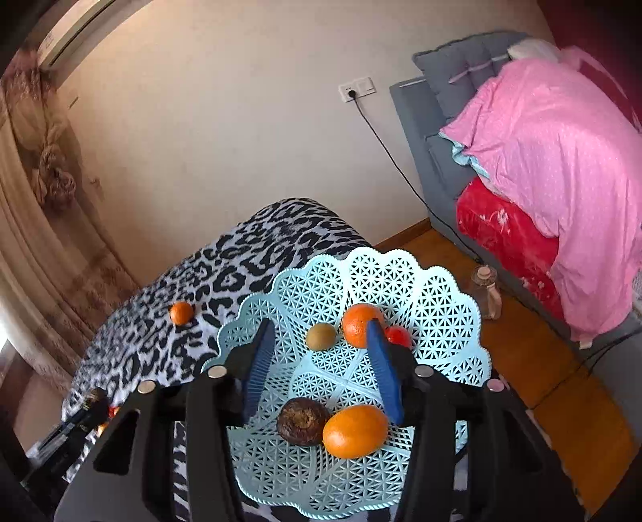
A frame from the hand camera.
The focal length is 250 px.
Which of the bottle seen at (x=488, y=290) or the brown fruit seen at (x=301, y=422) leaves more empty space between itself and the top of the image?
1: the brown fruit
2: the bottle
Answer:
1: the brown fruit
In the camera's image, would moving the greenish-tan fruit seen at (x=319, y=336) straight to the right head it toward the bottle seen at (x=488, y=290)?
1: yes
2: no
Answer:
1: yes
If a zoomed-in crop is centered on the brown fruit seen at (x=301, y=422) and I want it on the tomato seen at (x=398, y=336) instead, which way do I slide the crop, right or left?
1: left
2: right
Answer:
2: right
